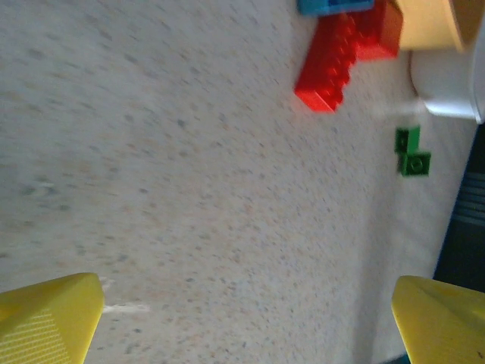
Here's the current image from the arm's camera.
Q1. Would a robot that believes the green lego at <406, 136> is further left than the blue lego at <312, 10> in this view be mistaken?
a. yes
b. no
A1. a

Q2. In the camera image, with column numbers increasing leftward, does the green lego at <406, 136> have a larger or smaller column number than the gripper?
a. smaller
b. larger
A2. a

Q3. After a vertical cut through the gripper's center, which piece, left or right, should I keep to get rid of the blue lego at <312, 10>?
a. right
b. left
A3. b

Q4. If this photo were turned upside down, which would then appear lower in it: the green lego at <406, 136> or the blue lego at <312, 10>?
a. the green lego
b. the blue lego
A4. b

